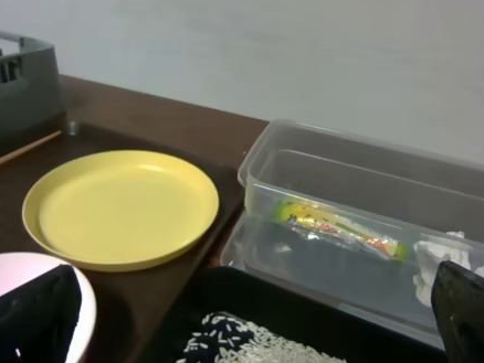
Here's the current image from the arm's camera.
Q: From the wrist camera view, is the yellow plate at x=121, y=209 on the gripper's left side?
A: Yes
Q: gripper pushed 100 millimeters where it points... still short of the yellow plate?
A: Yes
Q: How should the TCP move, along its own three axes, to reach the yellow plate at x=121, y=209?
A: 134 millimeters to the left; 125 millimeters down; 246 millimeters forward
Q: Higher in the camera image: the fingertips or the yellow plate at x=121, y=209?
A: The yellow plate at x=121, y=209
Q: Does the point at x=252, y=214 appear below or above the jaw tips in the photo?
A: Above
